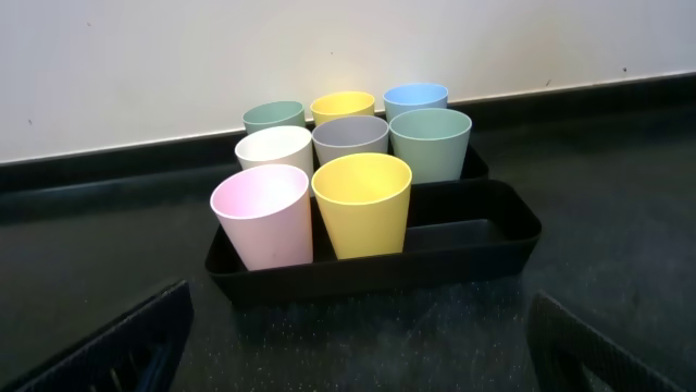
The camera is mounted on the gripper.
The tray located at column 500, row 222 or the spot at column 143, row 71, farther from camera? The spot at column 143, row 71 is further away.
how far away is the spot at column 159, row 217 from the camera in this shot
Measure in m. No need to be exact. Estimated at 0.42 m.
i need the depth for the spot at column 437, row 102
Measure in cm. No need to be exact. Approximately 38 cm.
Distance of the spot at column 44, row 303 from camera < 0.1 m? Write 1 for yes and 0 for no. 0
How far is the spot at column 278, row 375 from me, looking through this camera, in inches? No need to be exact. Somewhere near 9 in.
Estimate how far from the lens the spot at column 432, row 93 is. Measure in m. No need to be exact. Approximately 0.41 m.
